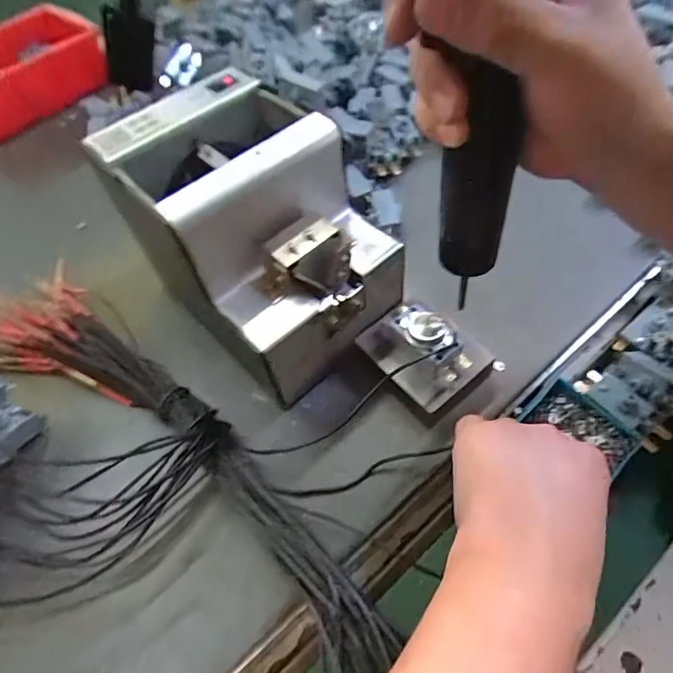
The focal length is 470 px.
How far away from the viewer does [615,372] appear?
0.362 meters

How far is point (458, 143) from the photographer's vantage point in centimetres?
19.8

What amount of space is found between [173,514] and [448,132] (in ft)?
0.907

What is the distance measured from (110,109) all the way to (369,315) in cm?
39.9

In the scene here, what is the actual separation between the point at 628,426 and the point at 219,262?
301 mm

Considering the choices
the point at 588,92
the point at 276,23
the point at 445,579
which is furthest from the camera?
the point at 276,23

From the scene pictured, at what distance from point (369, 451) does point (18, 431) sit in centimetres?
25.0

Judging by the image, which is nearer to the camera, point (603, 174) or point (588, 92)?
point (588, 92)

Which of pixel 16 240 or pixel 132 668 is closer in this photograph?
pixel 132 668

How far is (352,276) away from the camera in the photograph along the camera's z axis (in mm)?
311

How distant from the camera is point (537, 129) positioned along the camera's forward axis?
0.193 metres

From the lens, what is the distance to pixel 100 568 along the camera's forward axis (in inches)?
11.59

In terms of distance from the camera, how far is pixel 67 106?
1.891 ft

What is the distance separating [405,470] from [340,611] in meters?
0.097

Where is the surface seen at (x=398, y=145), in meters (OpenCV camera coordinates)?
(0.063, -0.193, 0.473)

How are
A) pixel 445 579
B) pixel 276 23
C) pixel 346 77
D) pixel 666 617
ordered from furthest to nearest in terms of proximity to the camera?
pixel 276 23, pixel 346 77, pixel 666 617, pixel 445 579

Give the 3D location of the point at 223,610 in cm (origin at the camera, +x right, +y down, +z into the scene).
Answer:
(-6.8, 16.4, 28.1)

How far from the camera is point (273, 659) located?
0.288m

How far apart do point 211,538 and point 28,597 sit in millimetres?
112

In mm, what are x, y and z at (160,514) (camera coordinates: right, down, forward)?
(-115, 116, 307)

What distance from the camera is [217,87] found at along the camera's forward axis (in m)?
0.328

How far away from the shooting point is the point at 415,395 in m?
0.317

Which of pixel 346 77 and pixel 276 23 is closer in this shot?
pixel 346 77
